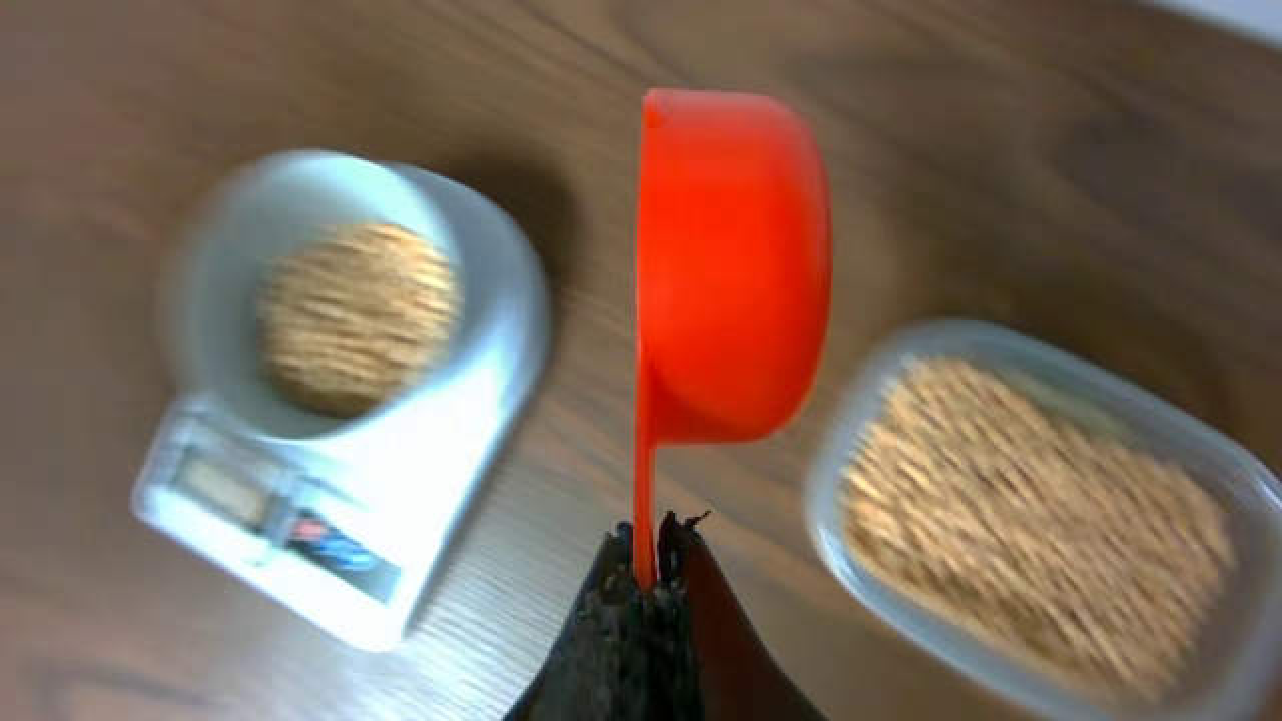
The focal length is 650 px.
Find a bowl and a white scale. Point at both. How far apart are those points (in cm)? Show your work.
Bowl: at (1222, 689), depth ≈ 22.5 cm
White scale: at (317, 507), depth ≈ 31.5 cm
Difference in the image plane ≈ 36.2 cm
Depth difference = 31.5 - 22.5 = 9.0 cm
Straight-line distance = sqrt(difference in the image plane^2 + depth difference^2) = sqrt(36.2^2 + 9.0^2) = 37.3 cm
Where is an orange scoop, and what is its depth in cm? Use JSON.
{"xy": [732, 187], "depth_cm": 9.9}
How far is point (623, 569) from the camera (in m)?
0.088
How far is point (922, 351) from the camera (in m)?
0.249
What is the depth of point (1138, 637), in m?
0.246
